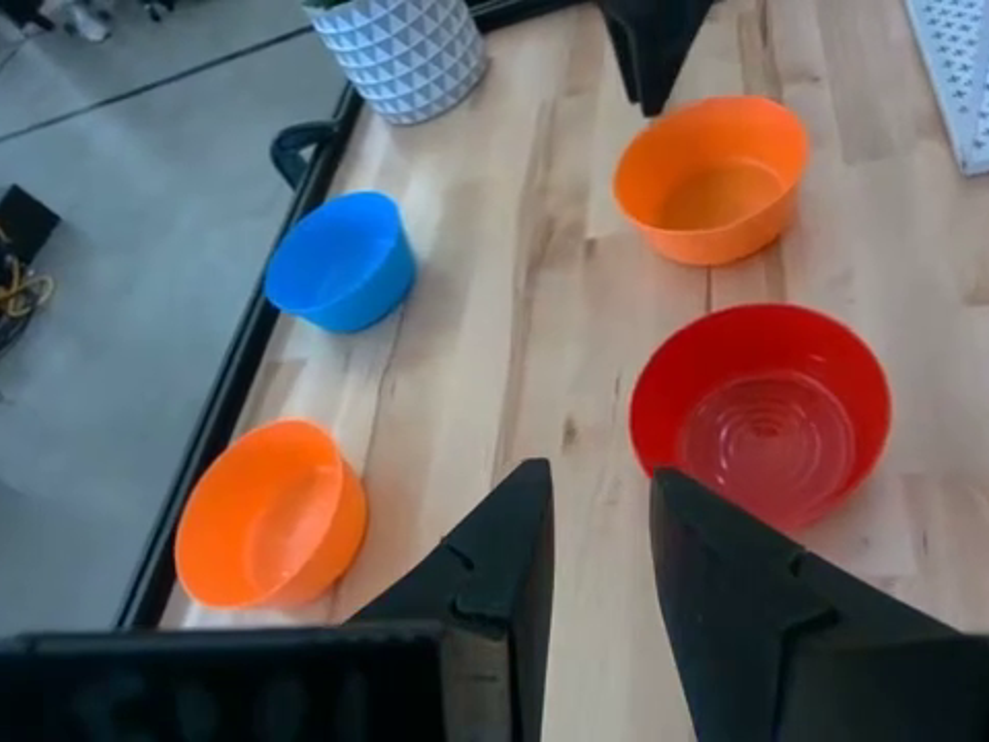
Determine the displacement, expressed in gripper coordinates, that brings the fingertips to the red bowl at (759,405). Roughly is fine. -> Shift 0.11 m to the right, 0.08 m down and 0.24 m forward.
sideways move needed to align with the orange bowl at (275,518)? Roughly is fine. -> Something like 0.19 m to the left.
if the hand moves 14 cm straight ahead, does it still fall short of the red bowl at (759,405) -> yep
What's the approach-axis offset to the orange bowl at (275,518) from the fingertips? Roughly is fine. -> About 0.29 m, forward only.
